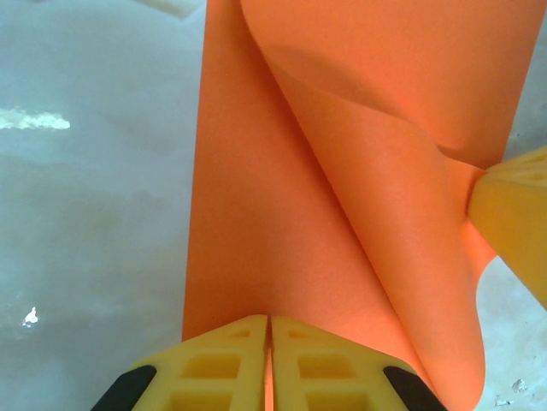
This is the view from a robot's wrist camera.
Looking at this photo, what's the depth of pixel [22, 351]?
Roughly 0.075 metres.
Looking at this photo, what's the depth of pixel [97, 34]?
Roughly 0.065 metres.
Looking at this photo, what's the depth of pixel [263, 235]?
Roughly 0.085 metres.
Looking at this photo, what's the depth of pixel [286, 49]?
Roughly 0.076 metres.
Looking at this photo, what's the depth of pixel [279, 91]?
Roughly 0.078 metres.
